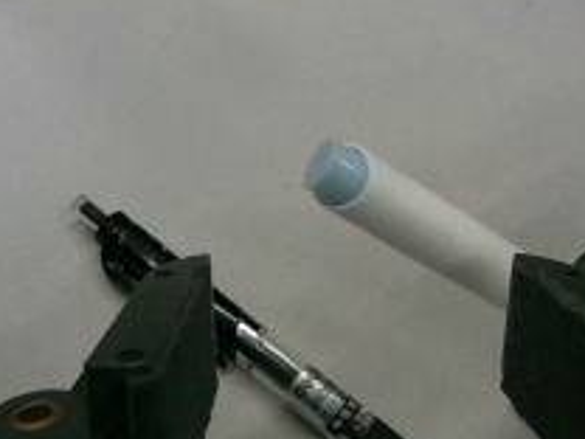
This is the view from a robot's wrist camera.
Question: What is the direct line distance between pixel [572, 116] and pixel [277, 40]?
A) 23 cm B) 14 cm
Answer: B

Question: Pixel [572, 116] and pixel [302, 370]: which is further from the camera?
A) pixel [302, 370] B) pixel [572, 116]
Answer: B

Question: Depth to pixel [142, 386], please.
A) 22 cm B) 6 cm C) 12 cm D) 43 cm
Answer: B

Question: Judge whether pixel [473, 353] lies more than 40 cm away from the camera.
A) Yes B) No
Answer: B

Question: Does pixel [277, 40] lie beyond 15 cm of the camera?
A) No B) Yes
Answer: B

